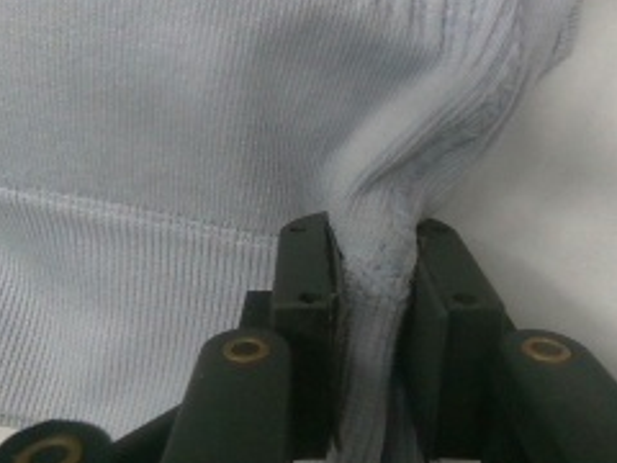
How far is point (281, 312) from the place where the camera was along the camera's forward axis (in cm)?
7.5

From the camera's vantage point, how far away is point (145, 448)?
0.064 metres

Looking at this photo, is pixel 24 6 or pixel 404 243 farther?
pixel 24 6

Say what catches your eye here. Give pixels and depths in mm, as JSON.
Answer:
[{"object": "ribbed fabric", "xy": [379, 261], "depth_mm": 87}]

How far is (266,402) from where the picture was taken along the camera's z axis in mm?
61

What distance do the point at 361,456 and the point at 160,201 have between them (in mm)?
62

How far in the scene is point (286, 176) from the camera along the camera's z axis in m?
0.109

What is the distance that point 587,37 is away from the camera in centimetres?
13.8

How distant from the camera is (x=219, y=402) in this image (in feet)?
0.200

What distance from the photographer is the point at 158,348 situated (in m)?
0.110

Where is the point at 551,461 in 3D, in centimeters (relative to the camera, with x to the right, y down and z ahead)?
(2.4, 2.3, 5.5)

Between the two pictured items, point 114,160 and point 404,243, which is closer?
point 404,243

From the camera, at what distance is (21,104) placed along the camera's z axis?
0.115 meters

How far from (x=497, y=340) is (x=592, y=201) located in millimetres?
69

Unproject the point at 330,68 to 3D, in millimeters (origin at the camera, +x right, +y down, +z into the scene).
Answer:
(4, -30, 104)

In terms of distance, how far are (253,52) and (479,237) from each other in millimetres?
65

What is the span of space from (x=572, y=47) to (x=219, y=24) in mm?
87

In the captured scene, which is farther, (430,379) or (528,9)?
(528,9)
